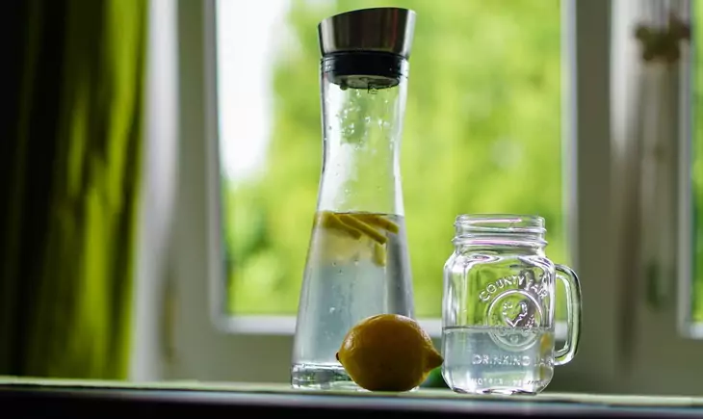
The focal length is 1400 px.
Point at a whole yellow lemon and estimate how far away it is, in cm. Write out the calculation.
Position in the image: (388, 353)
Edge pixels: (339, 351), (441, 356)
Size in the image = sqrt((441 - 339)^2 + (356 - 351)^2) = 102 px
Physical size ≈ 7.5 cm
Distance from the camera = focal length * physical size / size in the image = 1400 * 7.5 / 102 = 102.9 cm
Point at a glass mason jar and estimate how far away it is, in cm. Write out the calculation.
Position in the image: (504, 307)
Edge pixels: (502, 215), (504, 392)
Size in the image = sqrt((504 - 502)^2 + (392 - 215)^2) = 177 px
Physical size ≈ 13.4 cm
Distance from the camera = focal length * physical size / size in the image = 1400 * 13.4 / 177 = 106.0 cm
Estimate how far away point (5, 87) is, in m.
1.40
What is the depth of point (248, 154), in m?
1.61
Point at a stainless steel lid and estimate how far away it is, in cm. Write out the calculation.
Position in the image: (368, 31)
Edge pixels: (318, 35), (414, 28)
Size in the image = sqrt((414 - 318)^2 + (35 - 28)^2) = 96 px
Physical size ≈ 7.4 cm
Distance from the camera = focal length * physical size / size in the image = 1400 * 7.4 / 96 = 107.9 cm
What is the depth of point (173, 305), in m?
1.58
